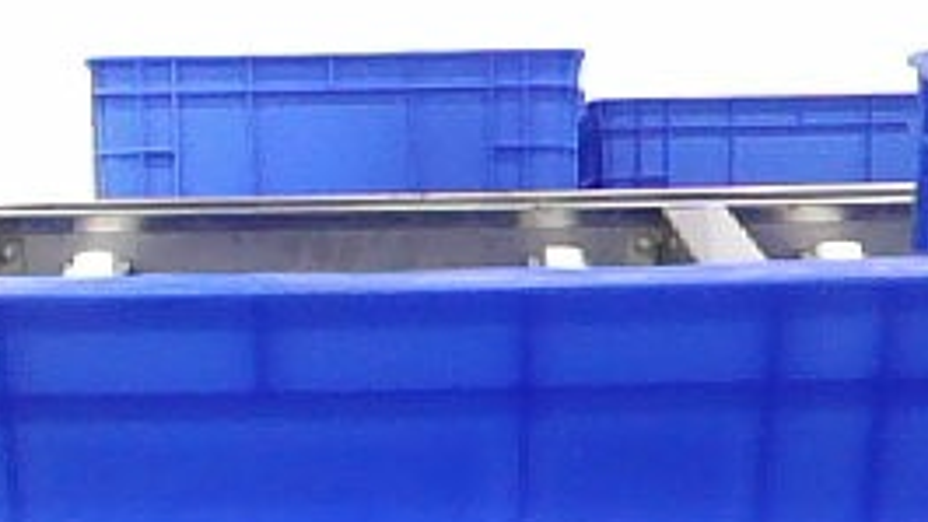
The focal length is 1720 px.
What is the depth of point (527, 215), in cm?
114.1
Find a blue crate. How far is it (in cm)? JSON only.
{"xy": [267, 120], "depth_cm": 152.0}
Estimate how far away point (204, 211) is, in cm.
114.2
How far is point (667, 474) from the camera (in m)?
0.466
